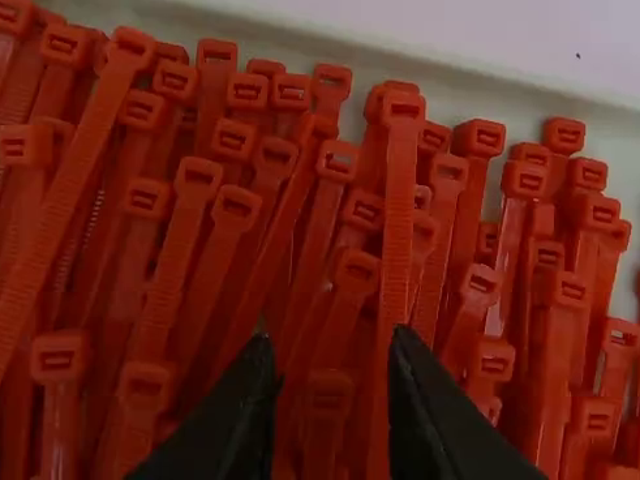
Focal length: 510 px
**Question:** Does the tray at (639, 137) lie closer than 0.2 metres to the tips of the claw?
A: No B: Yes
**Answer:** B: Yes

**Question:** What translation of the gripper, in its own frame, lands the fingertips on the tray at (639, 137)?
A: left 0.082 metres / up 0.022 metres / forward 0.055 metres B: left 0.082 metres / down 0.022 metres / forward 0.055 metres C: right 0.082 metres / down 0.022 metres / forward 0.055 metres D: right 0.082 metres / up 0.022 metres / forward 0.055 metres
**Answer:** D: right 0.082 metres / up 0.022 metres / forward 0.055 metres

